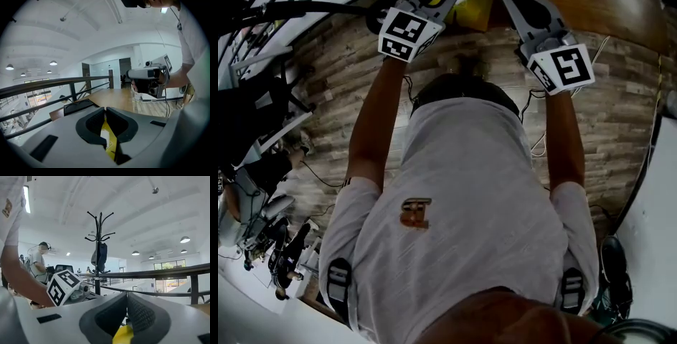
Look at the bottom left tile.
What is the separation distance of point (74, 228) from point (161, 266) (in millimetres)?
8198

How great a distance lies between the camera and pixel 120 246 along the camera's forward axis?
6.98m

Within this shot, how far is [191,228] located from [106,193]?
660.4cm

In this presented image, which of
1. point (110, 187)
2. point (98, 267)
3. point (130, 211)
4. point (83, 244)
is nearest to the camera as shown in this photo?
point (98, 267)

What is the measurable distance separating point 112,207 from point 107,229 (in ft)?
6.69

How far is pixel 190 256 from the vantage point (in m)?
4.24

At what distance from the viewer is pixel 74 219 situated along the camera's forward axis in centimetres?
421.0

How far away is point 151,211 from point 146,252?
465.6 centimetres

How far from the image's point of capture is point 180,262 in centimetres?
486.4

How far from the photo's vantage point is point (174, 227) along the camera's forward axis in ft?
11.56

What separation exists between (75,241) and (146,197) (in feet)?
19.68

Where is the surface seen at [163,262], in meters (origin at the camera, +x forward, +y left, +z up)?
(5.914, -5.662, -0.360)

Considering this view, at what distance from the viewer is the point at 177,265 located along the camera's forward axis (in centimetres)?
507.6

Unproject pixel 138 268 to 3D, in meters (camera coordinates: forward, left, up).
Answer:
(6.988, -3.303, -0.927)

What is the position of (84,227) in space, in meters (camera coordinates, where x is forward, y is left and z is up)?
(4.904, 1.441, 2.114)

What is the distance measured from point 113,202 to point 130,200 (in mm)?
794

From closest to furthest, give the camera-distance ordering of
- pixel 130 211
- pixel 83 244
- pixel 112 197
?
pixel 112 197 < pixel 130 211 < pixel 83 244

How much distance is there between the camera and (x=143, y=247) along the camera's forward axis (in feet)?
21.67

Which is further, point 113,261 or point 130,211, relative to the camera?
point 113,261

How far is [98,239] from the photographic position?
933mm

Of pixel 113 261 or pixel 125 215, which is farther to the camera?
pixel 113 261

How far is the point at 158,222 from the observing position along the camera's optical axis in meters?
3.65

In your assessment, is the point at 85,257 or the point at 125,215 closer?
the point at 125,215
